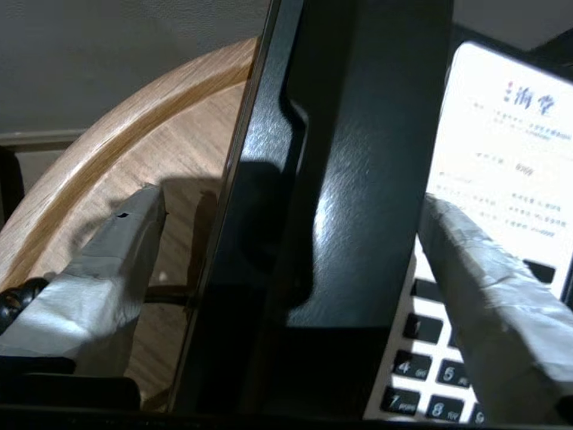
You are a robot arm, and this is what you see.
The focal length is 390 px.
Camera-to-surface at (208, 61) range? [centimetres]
Around 18.1 cm.
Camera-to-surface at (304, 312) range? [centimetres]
Around 11.5 cm.
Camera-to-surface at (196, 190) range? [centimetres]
Around 18.2 cm.
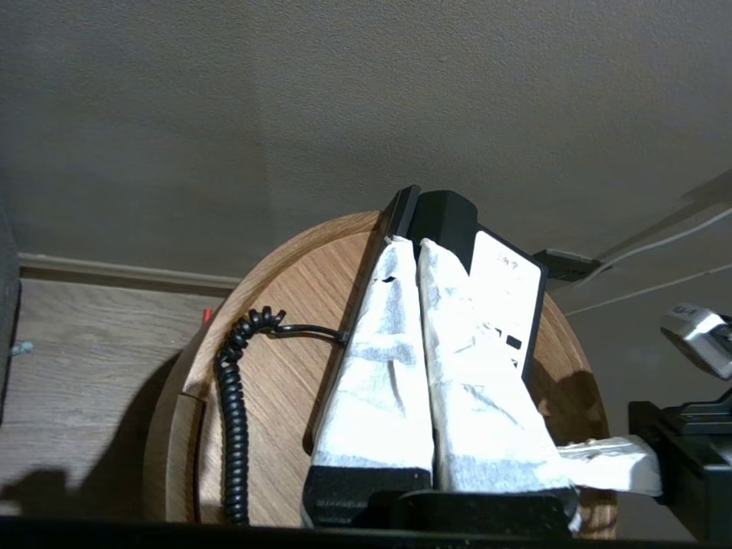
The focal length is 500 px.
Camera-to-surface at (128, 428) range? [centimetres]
Around 84.2 cm.
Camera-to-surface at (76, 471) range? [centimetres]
Around 79.3 cm.
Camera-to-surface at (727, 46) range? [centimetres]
Around 39.4 cm.
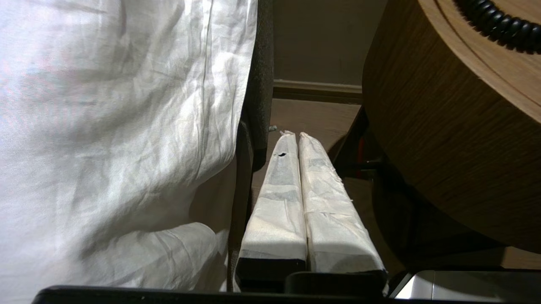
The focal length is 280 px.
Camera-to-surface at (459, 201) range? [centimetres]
Around 27.1 cm.
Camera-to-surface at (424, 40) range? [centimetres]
Around 22.2 cm.
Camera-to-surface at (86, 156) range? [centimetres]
Around 13.6 cm.
